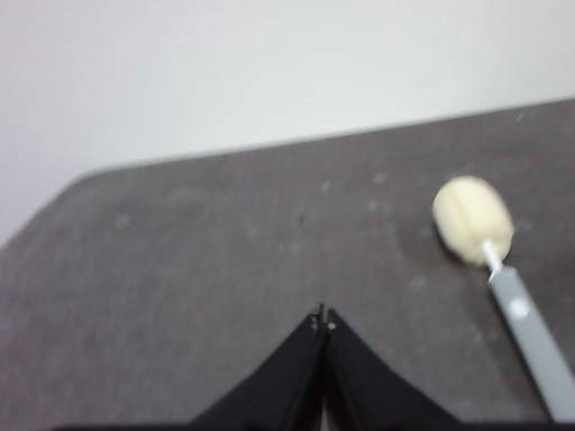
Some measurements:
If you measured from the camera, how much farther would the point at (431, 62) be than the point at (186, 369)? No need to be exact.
With the point at (186, 369) set to zero depth, the point at (431, 62) sits at 35cm.

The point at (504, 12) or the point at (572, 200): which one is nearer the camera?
Of the point at (504, 12) and the point at (572, 200), the one in front from the camera's view is the point at (572, 200).

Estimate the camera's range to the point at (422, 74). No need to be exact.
From the look of it, the point at (422, 74) is 71cm from the camera.

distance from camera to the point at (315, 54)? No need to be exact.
The point at (315, 54) lies at roughly 70cm from the camera.

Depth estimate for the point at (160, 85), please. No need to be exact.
In this image, the depth of the point at (160, 85) is roughly 73cm.

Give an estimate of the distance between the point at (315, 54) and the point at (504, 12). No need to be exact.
Taking depth into account, the point at (315, 54) and the point at (504, 12) are 26cm apart.

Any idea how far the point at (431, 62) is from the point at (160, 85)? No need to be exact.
The real-world distance between the point at (431, 62) and the point at (160, 85) is approximately 38cm.

